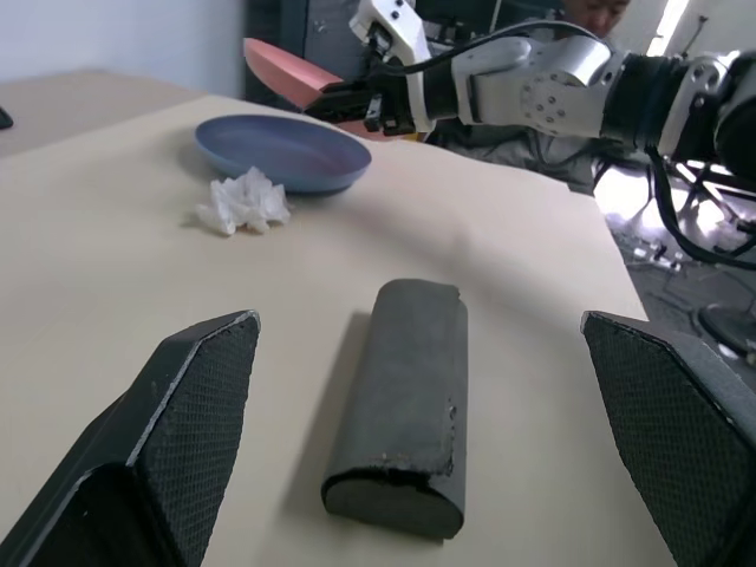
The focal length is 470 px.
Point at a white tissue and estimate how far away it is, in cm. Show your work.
Position in the image: (248, 201)
Opposite edges: (200, 220), (283, 190)
Apparent size = sqrt((283 - 200)^2 + (220 - 190)^2) = 88 px
True size ≈ 7.8 cm
Distance from the camera = focal length * true size / apparent size = 470 * 7.8 / 88 = 41.7 cm
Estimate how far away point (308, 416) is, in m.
0.245
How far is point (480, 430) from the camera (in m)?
0.256
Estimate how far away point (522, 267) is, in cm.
43.9
